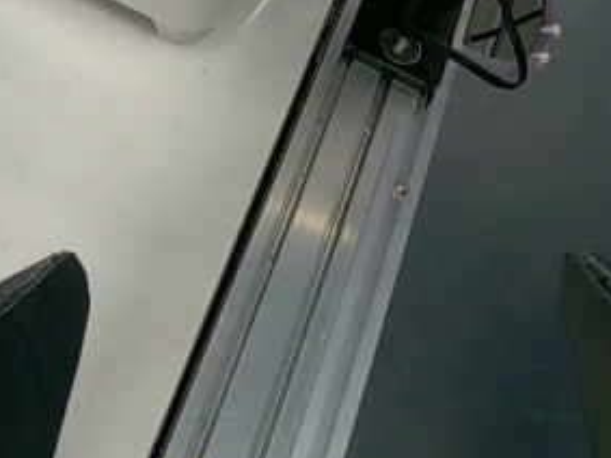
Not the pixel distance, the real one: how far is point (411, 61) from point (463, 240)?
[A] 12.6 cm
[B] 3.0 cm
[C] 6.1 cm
A

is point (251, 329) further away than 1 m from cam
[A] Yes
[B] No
B

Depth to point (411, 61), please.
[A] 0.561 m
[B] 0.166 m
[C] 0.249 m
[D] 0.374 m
A

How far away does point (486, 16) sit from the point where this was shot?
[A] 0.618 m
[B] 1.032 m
A

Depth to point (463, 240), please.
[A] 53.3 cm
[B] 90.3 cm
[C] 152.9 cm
A

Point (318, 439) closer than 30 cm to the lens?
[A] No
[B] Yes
A

